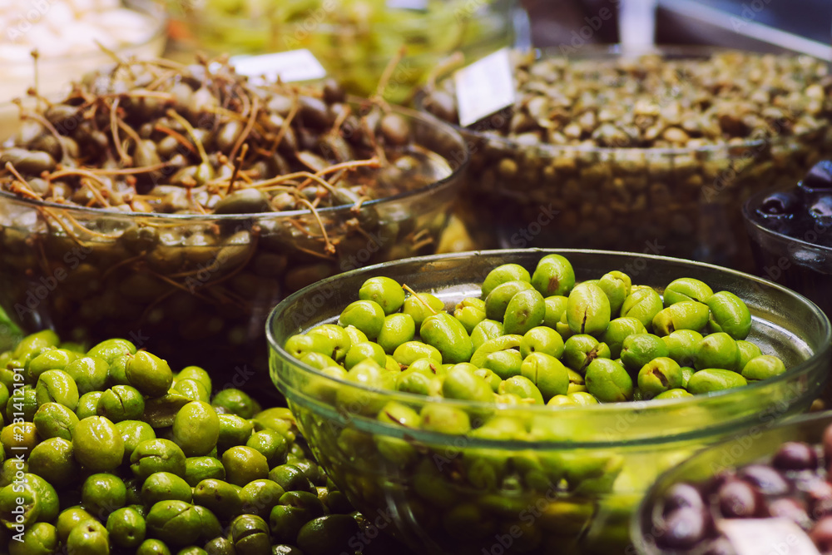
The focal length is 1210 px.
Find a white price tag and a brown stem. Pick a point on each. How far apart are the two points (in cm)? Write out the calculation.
White price tag: at (279, 66), depth ≈ 84.2 cm
Brown stem: at (246, 128), depth ≈ 71.5 cm
Gap in the image plane ≈ 5.9 cm
Depth gap = 84.2 - 71.5 = 12.7 cm
Total distance = √(gap in the image plane² + depth gap²) = √(5.9² + 12.7²) = 14.0 cm
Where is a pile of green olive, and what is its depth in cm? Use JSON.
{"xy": [539, 342], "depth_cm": 56.2}
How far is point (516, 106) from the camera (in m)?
0.80
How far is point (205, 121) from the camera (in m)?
0.73
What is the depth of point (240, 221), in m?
0.64
